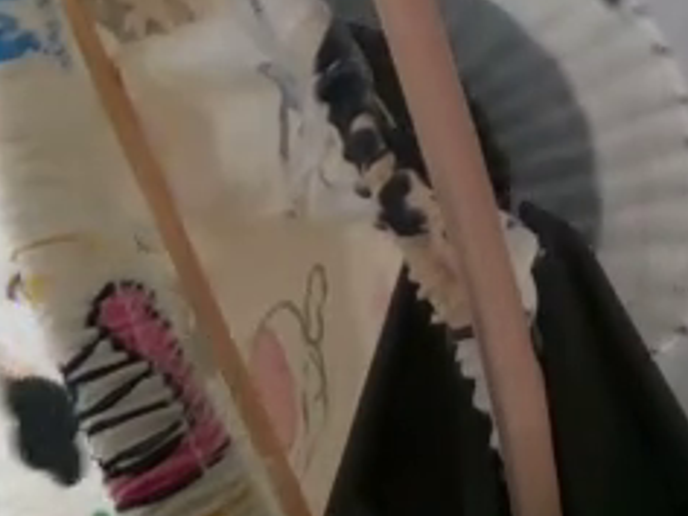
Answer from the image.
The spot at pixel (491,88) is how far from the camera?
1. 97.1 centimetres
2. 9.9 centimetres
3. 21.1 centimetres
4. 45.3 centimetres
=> 1. 97.1 centimetres
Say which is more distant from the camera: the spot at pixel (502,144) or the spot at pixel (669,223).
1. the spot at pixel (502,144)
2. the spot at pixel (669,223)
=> 1. the spot at pixel (502,144)
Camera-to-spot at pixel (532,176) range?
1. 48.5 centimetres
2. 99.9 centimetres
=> 2. 99.9 centimetres
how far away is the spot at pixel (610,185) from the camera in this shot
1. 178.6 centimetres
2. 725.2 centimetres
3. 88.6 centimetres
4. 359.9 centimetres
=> 3. 88.6 centimetres
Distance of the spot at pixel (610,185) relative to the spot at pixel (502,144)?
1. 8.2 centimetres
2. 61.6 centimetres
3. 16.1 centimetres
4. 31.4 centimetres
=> 3. 16.1 centimetres
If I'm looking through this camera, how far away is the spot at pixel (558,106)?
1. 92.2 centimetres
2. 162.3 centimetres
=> 1. 92.2 centimetres
